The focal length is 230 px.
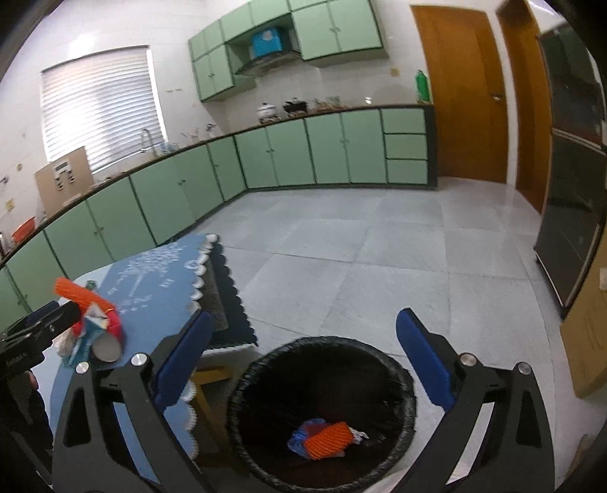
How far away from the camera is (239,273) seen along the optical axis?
1.282 metres

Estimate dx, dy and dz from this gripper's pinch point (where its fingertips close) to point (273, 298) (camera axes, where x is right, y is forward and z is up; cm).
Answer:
(-14.4, 92.9, -20.0)

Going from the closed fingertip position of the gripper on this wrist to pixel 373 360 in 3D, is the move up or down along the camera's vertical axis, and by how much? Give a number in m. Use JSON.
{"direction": "down", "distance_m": 0.183}

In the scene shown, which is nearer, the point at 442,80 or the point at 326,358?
the point at 326,358

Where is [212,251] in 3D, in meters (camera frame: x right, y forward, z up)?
(-0.248, 0.594, -0.009)

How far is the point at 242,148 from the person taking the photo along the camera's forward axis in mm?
2431

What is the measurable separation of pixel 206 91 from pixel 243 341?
2951 millimetres

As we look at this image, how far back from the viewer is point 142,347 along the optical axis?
249 millimetres

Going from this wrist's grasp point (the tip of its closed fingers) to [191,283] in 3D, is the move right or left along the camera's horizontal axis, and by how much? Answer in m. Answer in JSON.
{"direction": "left", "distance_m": 0.198}

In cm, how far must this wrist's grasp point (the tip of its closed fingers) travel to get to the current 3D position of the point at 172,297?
31.3

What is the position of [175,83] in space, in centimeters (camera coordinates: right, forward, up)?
(-158.3, 196.6, 201.1)

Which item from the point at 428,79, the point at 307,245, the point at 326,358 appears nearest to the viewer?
the point at 326,358

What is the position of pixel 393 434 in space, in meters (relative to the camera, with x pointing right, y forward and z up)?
(0.154, 0.281, -0.321)

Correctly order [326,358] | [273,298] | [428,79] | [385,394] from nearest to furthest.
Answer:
[385,394] → [326,358] → [273,298] → [428,79]

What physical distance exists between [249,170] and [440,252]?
7.297ft

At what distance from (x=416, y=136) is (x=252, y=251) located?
1.583 m

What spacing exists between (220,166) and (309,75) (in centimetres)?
146.1

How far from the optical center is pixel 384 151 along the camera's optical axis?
5.931ft

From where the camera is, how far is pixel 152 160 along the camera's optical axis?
1.583 metres

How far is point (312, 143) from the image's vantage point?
81.35 inches

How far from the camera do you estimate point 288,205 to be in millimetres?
2061

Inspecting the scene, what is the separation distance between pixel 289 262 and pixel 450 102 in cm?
221.5

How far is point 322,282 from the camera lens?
1.091 meters

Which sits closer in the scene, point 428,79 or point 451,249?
point 451,249

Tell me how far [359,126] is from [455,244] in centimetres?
128.8

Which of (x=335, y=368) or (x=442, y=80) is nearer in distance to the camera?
(x=335, y=368)

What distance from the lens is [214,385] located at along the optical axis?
26.96 inches
